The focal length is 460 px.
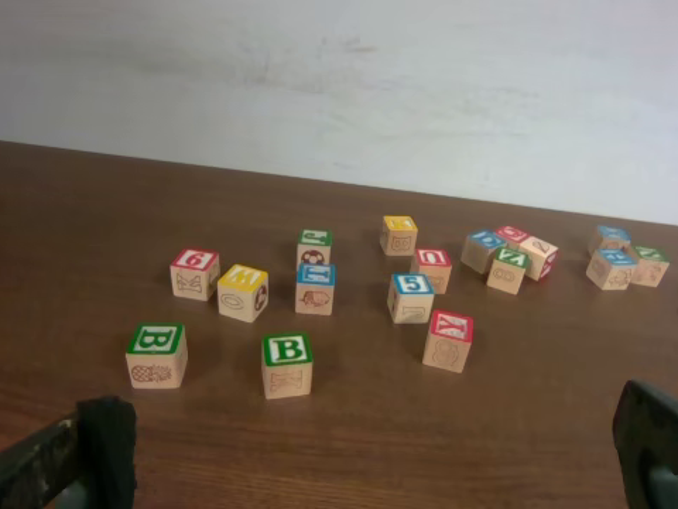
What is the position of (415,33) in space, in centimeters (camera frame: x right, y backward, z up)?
(9.0, -52.8, 25.7)

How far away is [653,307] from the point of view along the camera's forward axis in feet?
1.412

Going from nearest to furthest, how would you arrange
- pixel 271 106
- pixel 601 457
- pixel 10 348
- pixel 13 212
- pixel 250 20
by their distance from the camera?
pixel 601 457 → pixel 10 348 → pixel 13 212 → pixel 250 20 → pixel 271 106

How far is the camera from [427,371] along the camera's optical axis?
0.336 metres

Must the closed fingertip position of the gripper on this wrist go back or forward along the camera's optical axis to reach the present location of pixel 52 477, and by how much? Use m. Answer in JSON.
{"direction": "back", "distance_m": 0.023}

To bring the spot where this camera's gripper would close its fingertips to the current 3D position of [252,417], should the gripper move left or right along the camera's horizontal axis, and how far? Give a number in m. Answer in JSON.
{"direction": "left", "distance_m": 0.058}

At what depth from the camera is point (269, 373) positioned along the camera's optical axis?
11.52 inches

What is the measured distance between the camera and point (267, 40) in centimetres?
55.3

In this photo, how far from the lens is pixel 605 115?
546mm

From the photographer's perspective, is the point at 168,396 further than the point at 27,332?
No

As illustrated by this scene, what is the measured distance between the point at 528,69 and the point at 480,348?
1.172 ft

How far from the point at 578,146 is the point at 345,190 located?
0.998ft

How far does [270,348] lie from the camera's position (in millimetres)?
304

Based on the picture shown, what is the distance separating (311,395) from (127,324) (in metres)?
0.156

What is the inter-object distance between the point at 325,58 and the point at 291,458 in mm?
457

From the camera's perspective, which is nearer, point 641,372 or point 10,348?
point 10,348

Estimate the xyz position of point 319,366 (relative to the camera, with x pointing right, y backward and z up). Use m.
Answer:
(-0.013, -0.332, -0.081)

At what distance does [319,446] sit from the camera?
0.275m

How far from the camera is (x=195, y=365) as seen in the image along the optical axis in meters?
0.325

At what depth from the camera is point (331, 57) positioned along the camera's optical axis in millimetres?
553

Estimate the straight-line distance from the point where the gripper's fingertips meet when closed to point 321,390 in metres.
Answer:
0.226

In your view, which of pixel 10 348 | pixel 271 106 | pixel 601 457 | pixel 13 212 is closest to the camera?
pixel 601 457

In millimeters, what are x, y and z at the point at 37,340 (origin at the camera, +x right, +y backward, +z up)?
(-216, -337, -61)

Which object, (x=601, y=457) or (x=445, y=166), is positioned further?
(x=445, y=166)

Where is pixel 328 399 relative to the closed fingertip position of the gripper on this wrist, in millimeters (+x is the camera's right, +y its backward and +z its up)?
(-11, -212, -63)

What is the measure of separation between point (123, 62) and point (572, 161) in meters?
0.589

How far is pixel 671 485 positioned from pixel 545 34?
0.554 metres
